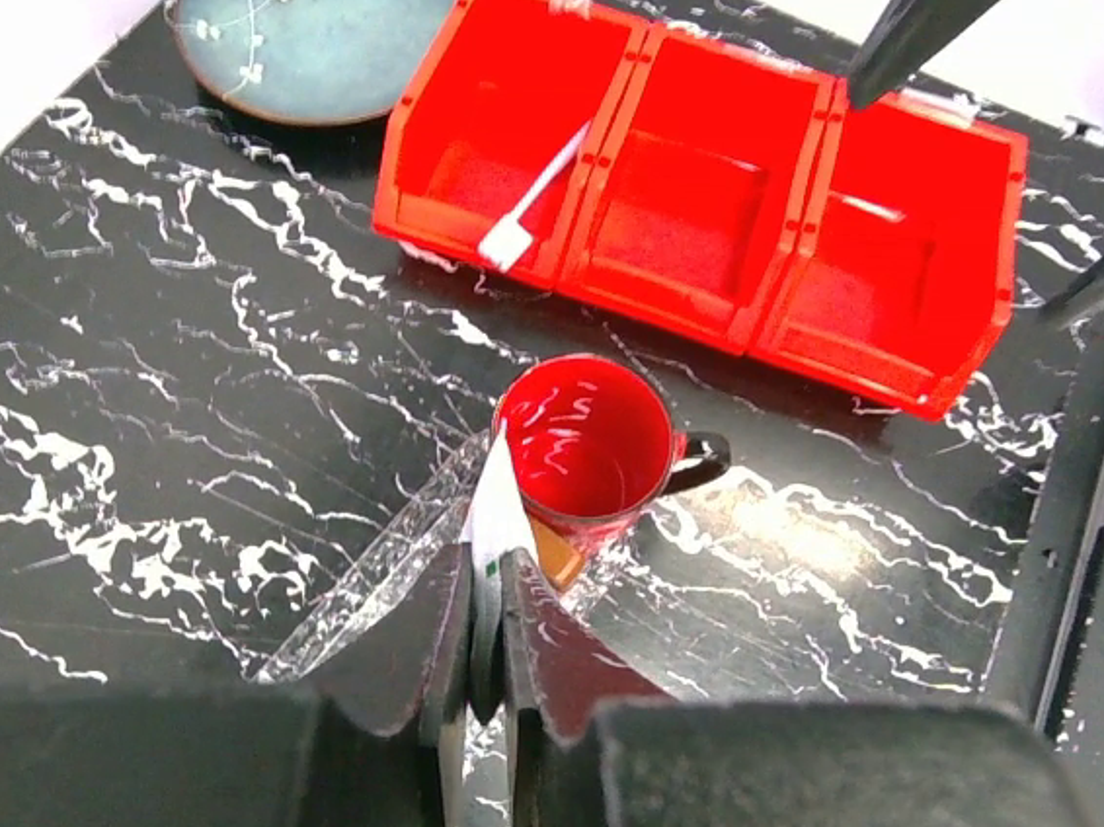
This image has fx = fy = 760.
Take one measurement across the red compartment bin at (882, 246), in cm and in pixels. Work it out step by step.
Real span ~ 36.3 cm
Edge pixels: (408, 87), (1013, 288)
Apparent span = sqrt((1013 - 408)**2 + (288 - 87)**2) = 638 px
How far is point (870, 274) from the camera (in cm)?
51.6
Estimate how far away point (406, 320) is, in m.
0.48
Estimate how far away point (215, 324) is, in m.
0.47
